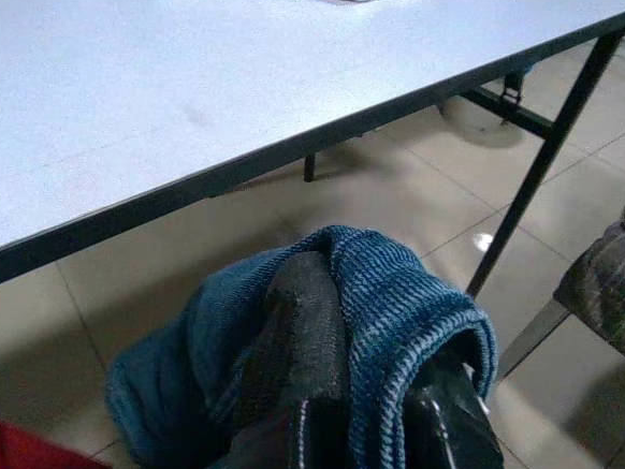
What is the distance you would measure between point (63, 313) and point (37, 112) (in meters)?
0.863

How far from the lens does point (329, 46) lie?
11.03 inches

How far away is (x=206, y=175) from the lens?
0.186 m

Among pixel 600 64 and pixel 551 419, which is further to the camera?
pixel 551 419

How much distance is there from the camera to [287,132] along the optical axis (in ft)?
0.681

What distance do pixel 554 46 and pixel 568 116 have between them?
409 mm

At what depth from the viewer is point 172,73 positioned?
0.791 ft

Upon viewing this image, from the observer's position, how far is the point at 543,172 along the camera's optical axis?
2.414ft

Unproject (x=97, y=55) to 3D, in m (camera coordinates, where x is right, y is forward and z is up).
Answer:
(-0.125, 0.250, 0.104)

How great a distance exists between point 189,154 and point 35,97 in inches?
3.69

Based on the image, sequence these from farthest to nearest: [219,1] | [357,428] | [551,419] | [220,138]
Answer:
1. [551,419]
2. [219,1]
3. [220,138]
4. [357,428]

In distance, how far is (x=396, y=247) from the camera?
0.288 feet

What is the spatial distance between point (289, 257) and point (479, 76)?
9.40 inches

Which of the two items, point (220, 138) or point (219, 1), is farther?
point (219, 1)

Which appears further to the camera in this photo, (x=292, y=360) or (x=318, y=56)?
(x=318, y=56)

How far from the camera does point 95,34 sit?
0.882 feet

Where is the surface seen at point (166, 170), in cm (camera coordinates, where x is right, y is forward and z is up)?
(-6.1, 18.1, 2.7)

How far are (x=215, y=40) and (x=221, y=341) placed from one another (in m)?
0.222

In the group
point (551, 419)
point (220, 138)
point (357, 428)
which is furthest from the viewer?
point (551, 419)

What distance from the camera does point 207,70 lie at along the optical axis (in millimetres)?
247

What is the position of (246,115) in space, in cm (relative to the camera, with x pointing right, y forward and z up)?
(-3.3, 21.5, 5.9)

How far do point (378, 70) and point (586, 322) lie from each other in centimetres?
60.7

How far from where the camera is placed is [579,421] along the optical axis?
33.95 inches
